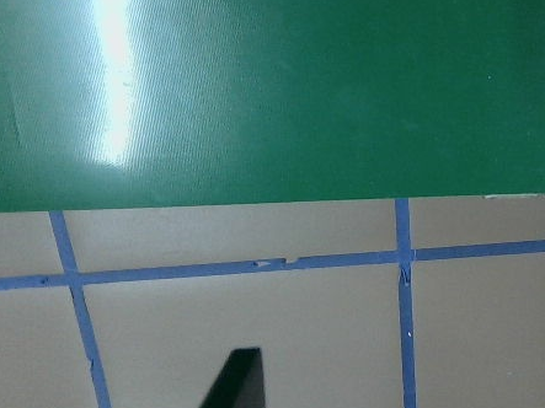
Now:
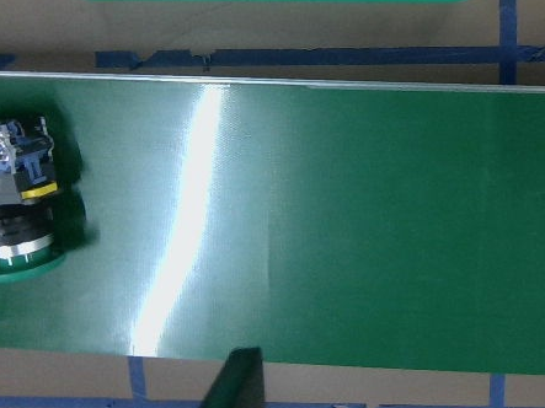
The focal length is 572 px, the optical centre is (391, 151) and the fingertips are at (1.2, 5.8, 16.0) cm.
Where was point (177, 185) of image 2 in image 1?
[97, 41]
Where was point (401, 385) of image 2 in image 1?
[316, 237]
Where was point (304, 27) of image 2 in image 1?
out of view
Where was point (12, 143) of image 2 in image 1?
out of view
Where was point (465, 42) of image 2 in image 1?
out of view
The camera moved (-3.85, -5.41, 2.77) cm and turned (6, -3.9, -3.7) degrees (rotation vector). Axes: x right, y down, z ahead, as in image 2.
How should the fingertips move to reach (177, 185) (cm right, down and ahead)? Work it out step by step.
Same point in image 1: (97, 41)
Lens distortion: small
Corrected for the turn = (97, 41) rotated by (-6, 3.9, 3.7) degrees = (154, 88)
Disparity in y = 88 - 185 = -97 px
Pixels from centre = 88 - 151 = -63 px
Depth = (focal length · move down - pixels from centre · move ahead) / disparity = (572 · (-5.41) - (-63) · 2.77) / (-97) = (-3094.52 - (-174.51)) / (-97) = -2920.01 / (-97) = 30.1 cm
Right of the camera = (x - centre x) · depth / focal length = (177 - 391) · 30.1 / 572 = -11.3 cm
Down from the camera = (y - centre y) · depth / focal length = (185 - 151) · 30.1 / 572 = 1.8 cm
Offset = (right, down, depth) - fingertips = (-11.3, 1.8, 30.1) - (1.2, 5.8, 16.0) = (-12.5, -4.0, 14.1) cm
Would closing now pinch that exact spot? no
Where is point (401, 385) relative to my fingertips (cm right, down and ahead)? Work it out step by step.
Same point in image 1: (316, 237)
Lens distortion: small
Corrected for the turn = (316, 237) rotated by (-6, 3.9, 3.7) degrees = (347, 295)
Disparity in y = 295 - 385 = -90 px
Pixels from centre = 295 - 151 = 144 px
Depth = (focal length · move down - pixels from centre · move ahead) / disparity = (572 · (-5.41) - 144 · 2.77) / (-90) = (-3094.52 - 398.88) / (-90) = -3493.4 / (-90) = 38.8 cm
Right of the camera = (x - centre x) · depth / focal length = (401 - 391) · 38.8 / 572 = 0.7 cm
Down from the camera = (y - centre y) · depth / focal length = (385 - 151) · 38.8 / 572 = 15.9 cm
Offset = (right, down, depth) - fingertips = (0.7, 15.9, 38.8) - (1.2, 5.8, 16.0) = (-0.5, 10.1, 22.8) cm
Would closing now pinch that exact spot? no
